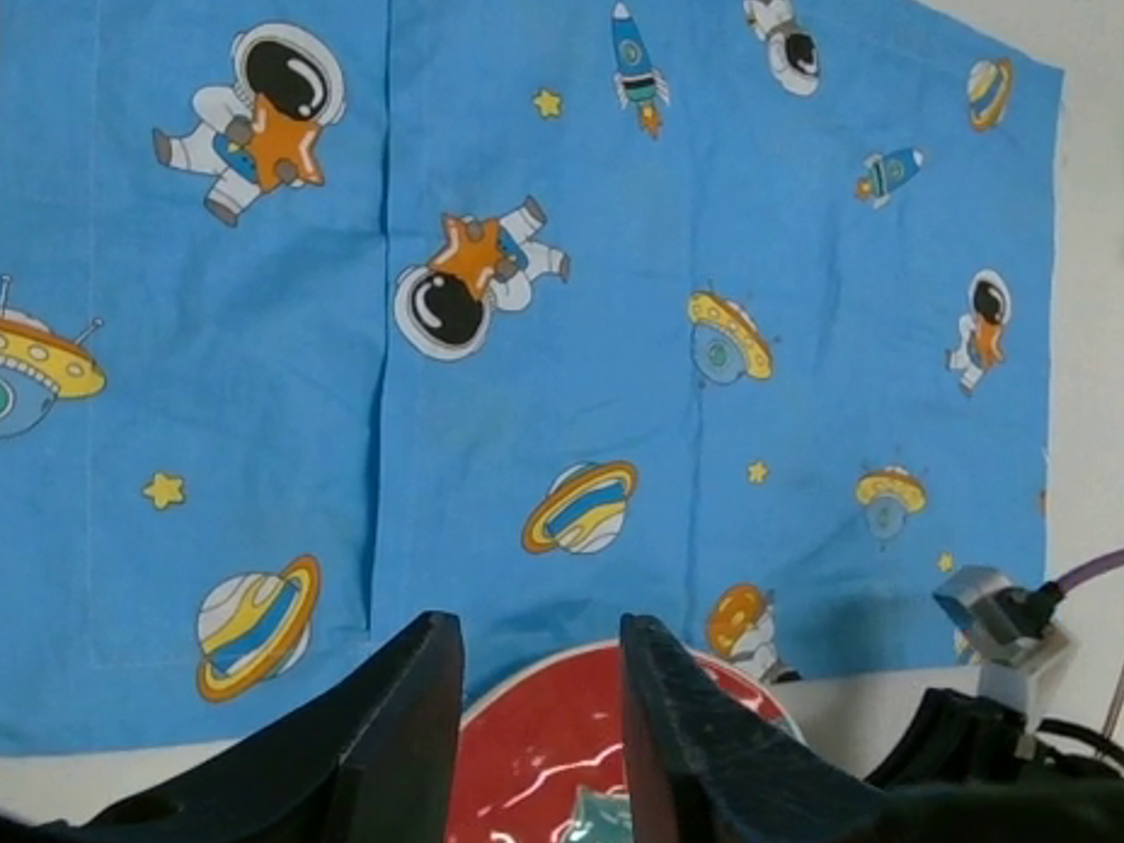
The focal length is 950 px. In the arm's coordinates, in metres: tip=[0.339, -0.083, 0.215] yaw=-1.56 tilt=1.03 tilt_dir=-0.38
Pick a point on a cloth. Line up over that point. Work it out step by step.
Cloth: at (541, 284)
Going straight down, the gripper lands at: (238, 590)
Gap right in the picture ≈ 0.116 m
Gap up in the picture ≈ 0.119 m
Picture right, in the arm's axes = (cos(yaw), sin(yaw)) = (cos(-1.56), sin(-1.56)) = (0.011, -1.000)
Picture up, in the arm's axes = (-sin(yaw), cos(yaw)) = (1.000, 0.011)
Move = gap right * picture right + gap up * picture up = 0.116 * (0.011, -1.000) + 0.119 * (1.000, 0.011) = (0.120, -0.115) m
Goal = tip + move = (0.339, -0.083) + (0.120, -0.115) = (0.459, -0.198) m
Distance to move = sqrt(0.120^2 + (-0.115)^2) = 0.166 m
Lined up before moving (within 0.02 m)? 0.166 >= 0.02, so no
